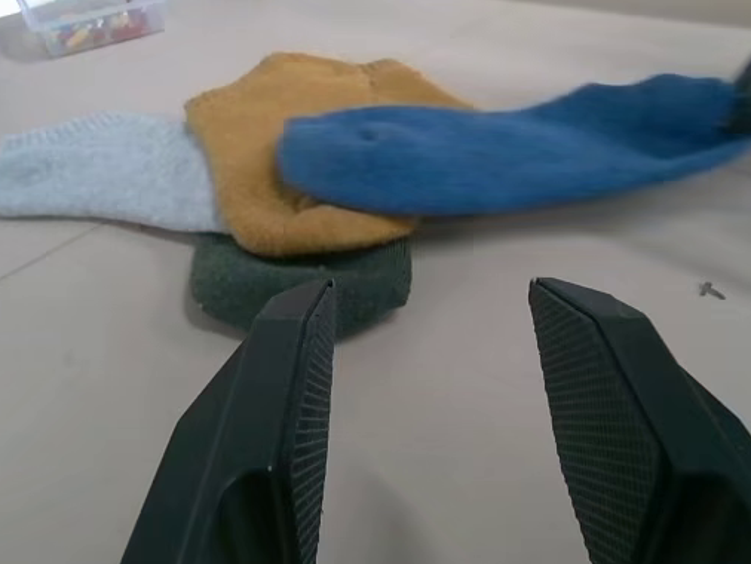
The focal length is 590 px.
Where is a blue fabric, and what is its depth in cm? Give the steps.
Pixel: (601, 140)
Endpoints: (284, 176), (722, 127)
Span in the image = √((722 - 284)² + (176 - 127)²) = 441 px
Real span ≈ 16.0 cm
Distance = focal length · real span / span in the image = 590 · 16.0 / 441 = 21.4 cm
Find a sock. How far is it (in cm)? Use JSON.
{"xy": [113, 166], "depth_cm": 26.0}
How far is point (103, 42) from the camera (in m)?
0.419
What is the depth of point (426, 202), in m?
0.199
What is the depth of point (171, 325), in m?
0.188
